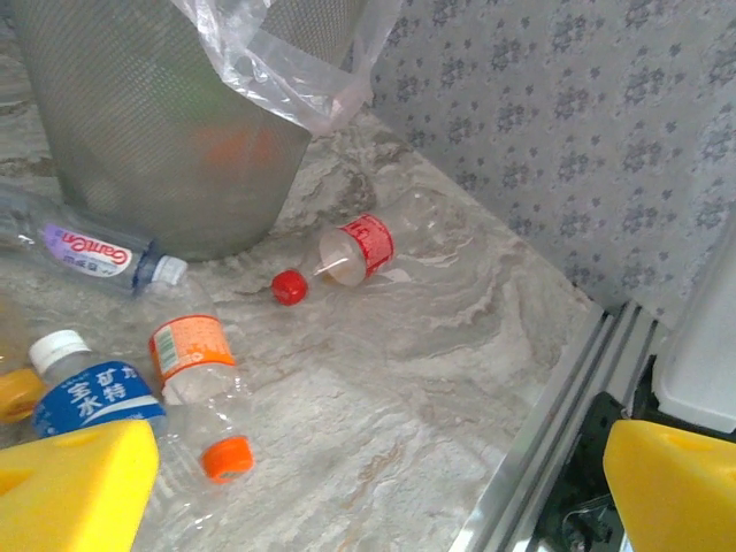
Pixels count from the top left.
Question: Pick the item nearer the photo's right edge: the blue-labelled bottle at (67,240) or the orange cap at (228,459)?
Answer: the orange cap

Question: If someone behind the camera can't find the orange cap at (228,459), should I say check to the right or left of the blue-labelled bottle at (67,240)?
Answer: right

